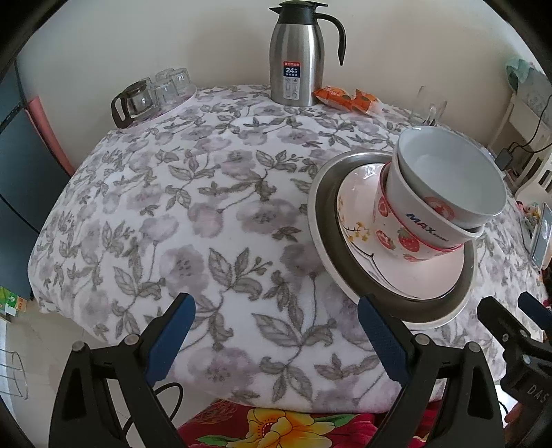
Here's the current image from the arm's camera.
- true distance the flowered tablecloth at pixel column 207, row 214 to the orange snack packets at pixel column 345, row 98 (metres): 0.401
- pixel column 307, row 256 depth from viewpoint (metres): 0.245
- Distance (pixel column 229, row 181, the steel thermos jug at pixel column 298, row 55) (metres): 0.315
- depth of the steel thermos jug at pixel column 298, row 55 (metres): 0.317
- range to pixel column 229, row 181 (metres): 0.306
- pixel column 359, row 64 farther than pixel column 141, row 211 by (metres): 0.132
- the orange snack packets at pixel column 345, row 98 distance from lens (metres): 0.393
